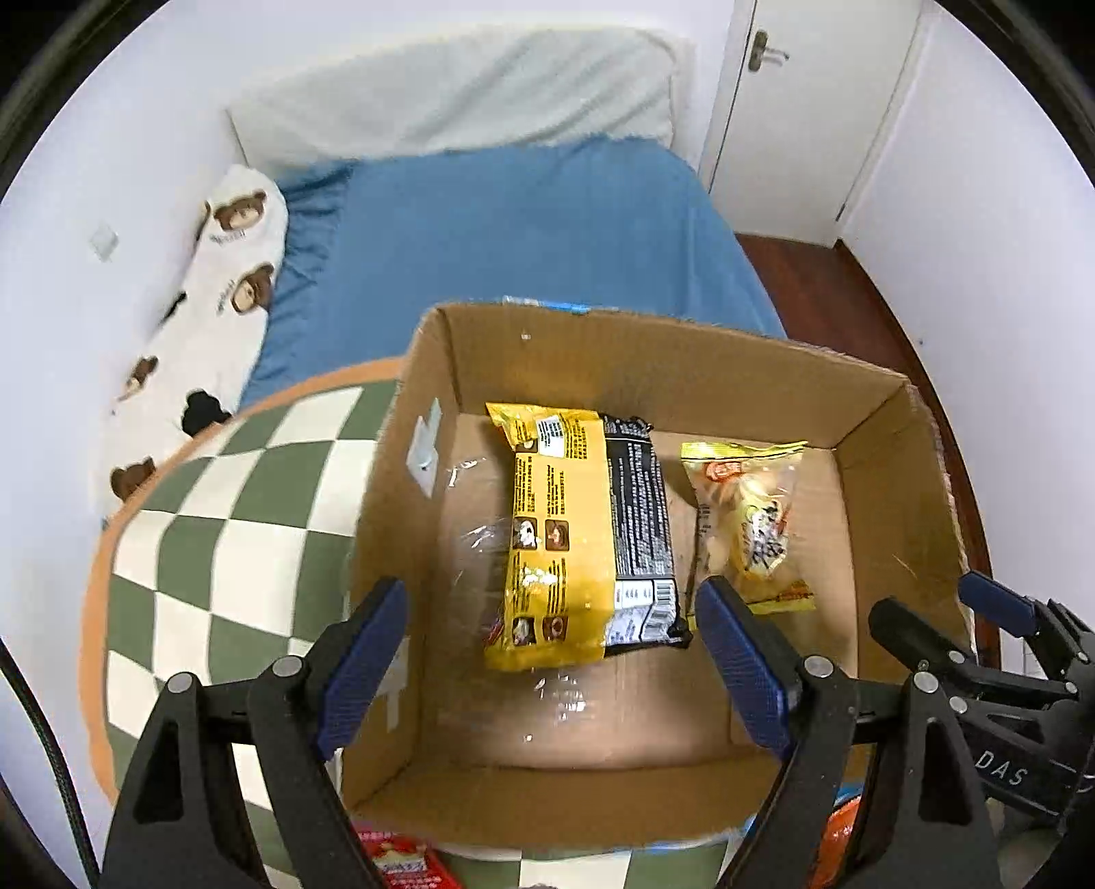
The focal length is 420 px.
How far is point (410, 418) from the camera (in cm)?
20.8
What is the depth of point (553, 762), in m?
0.21
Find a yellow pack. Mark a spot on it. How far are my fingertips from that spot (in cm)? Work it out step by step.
Where the fingertips would meet: pixel (546, 569), depth ≈ 13.1 cm
Yellow pack: pixel (590, 587), depth ≈ 22.0 cm
Ahead = object depth - fingertip depth = 22.0 - 13.1 = 8.9 cm
Right of the fingertips ≈ 2.4 cm
Down from the fingertips ≈ 3.5 cm
Straight-line distance = sqrt(ahead^2 + right^2 + down^2) = sqrt(8.9^2 + 2.4^2 + 3.5^2) = 9.9 cm
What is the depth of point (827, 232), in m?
1.55
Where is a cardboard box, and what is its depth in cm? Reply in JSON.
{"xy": [629, 748], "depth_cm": 21.5}
